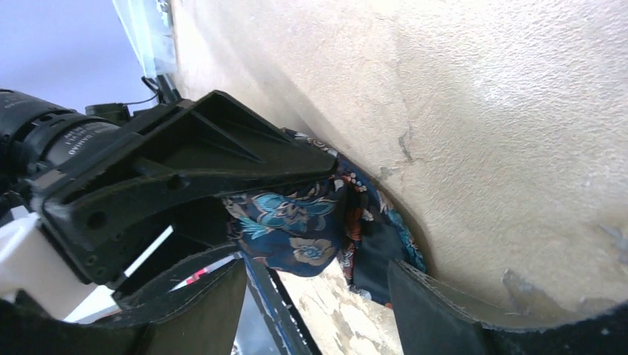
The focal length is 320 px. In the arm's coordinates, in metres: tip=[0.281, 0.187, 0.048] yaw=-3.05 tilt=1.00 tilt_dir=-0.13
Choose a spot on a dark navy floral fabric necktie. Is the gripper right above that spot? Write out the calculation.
Dark navy floral fabric necktie: pixel (299, 225)
Going straight down, the gripper lands at: (369, 233)
Error right in the picture ~ -0.019 m
Error up in the picture ~ 0.006 m
Picture right, in the arm's axes = (cos(yaw), sin(yaw)) = (cos(-3.05), sin(-3.05)) = (-0.996, -0.091)
Picture up, in the arm's axes = (-sin(yaw), cos(yaw)) = (0.091, -0.996)
Move = error right * picture right + error up * picture up = -0.019 * (-0.996, -0.091) + 0.006 * (0.091, -0.996) = (0.019, -0.004) m
Target = tip + move = (0.281, 0.187) + (0.019, -0.004) = (0.300, 0.183) m
Distance to move = sqrt(0.019**2 + (-0.004)**2) = 0.019 m
Lined up (within 0.02 m)? 0.019 < 0.02, so yes
